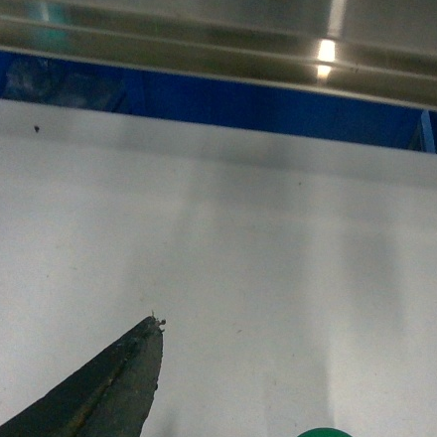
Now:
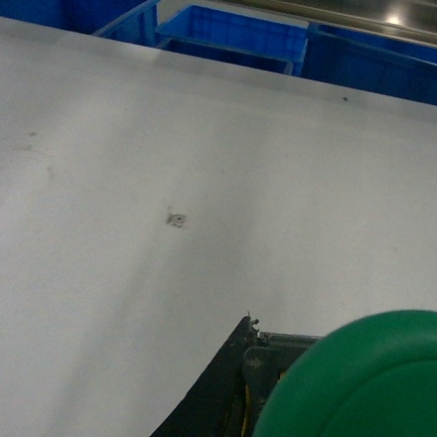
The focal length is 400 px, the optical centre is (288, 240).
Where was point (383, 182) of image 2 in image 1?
[19, 277]
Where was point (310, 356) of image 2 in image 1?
on the gripper
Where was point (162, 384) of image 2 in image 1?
out of view
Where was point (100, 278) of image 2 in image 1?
out of view
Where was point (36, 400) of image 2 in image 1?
out of view
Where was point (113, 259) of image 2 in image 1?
out of view
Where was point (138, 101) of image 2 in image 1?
out of view
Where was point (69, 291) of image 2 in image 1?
out of view
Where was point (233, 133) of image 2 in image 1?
out of view
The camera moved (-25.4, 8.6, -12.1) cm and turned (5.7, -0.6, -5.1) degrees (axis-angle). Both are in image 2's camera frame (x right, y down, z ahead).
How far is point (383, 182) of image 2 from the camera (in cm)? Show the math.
Match in image 1: (19, 277)
Lens distortion: small
Corrected for the turn = (19, 277) rotated by (-5.7, 0.6, 5.1) degrees = (18, 293)
Disparity in x = 18 - 383 = -365 px
Pixels from centre = 18 - 288 = -270 px
Depth = (focal length × move right - pixels from centre × move ahead) / disparity = (400 × (-25.4) - (-270) × (-12.1)) / (-365) = (-10160 - 3267) / (-365) = -13427 / (-365) = 36.8 cm
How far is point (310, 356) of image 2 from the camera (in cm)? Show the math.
Match in image 1: it moves with the camera, so can't triangulate
Depth ≈ 6.5 cm
